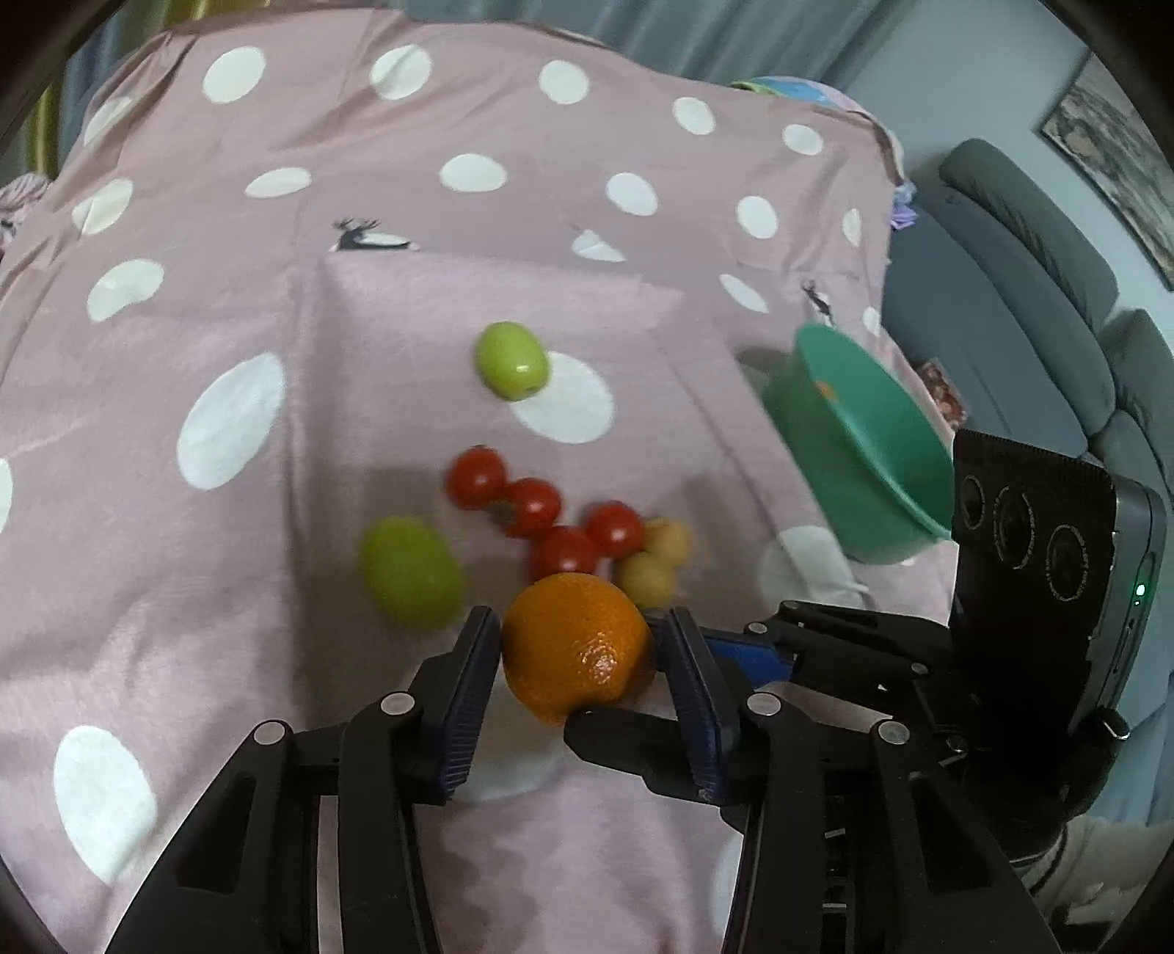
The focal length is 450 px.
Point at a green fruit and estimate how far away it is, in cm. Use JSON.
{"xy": [511, 359], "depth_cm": 22.8}
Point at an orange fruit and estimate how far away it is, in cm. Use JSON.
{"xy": [577, 643], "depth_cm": 10.7}
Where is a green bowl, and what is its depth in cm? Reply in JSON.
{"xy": [878, 472], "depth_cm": 21.7}
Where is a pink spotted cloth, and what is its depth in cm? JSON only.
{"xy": [226, 389], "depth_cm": 16.5}
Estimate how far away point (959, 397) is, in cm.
56.9
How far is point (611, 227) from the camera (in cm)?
41.9
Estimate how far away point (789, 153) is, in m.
0.49
